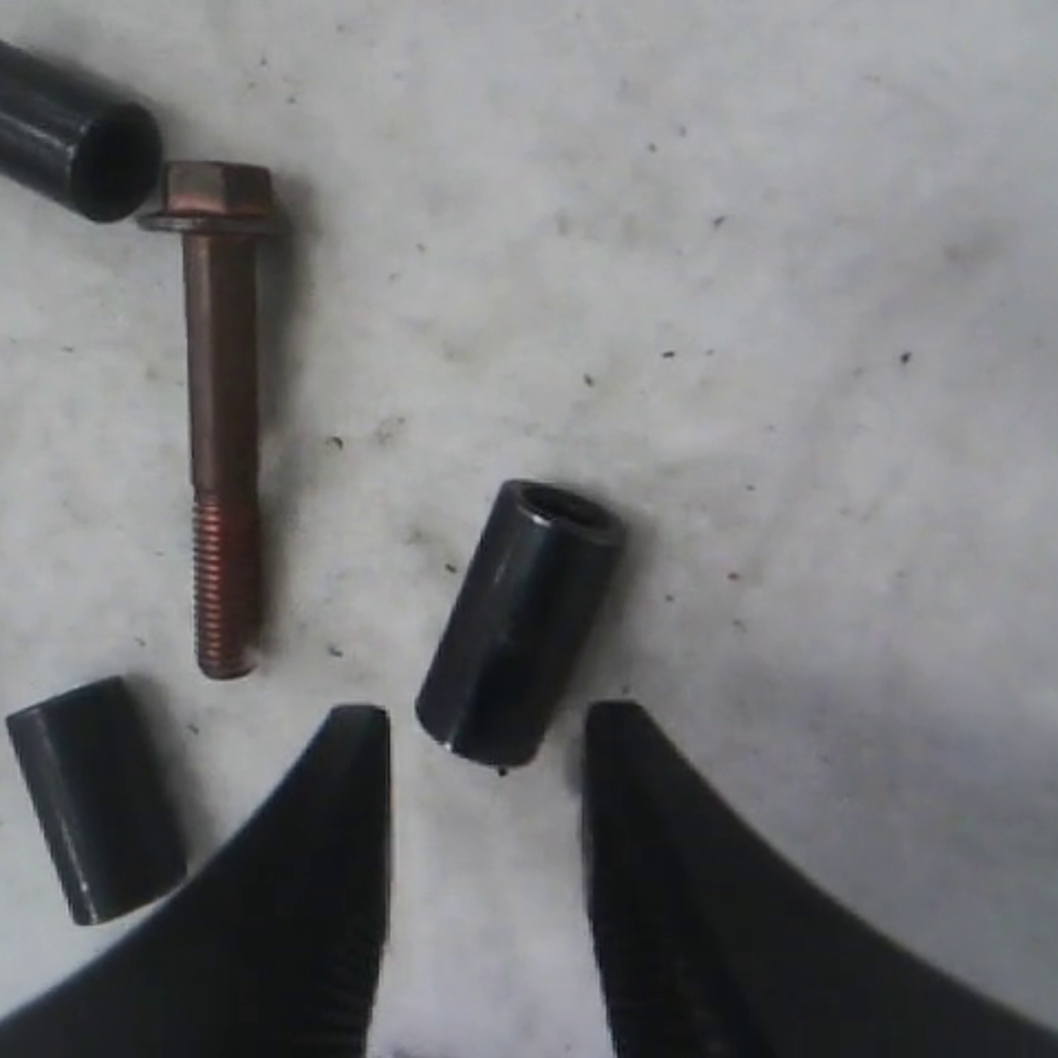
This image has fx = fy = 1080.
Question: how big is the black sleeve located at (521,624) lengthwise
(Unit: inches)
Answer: approx. 1.4in

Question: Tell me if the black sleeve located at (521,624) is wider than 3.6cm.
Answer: nope

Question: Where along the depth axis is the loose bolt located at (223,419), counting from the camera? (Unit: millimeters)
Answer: approx. 150mm

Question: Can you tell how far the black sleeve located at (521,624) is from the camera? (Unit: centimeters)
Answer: approx. 13.3cm

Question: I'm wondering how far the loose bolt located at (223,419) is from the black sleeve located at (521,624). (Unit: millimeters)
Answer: approx. 51mm

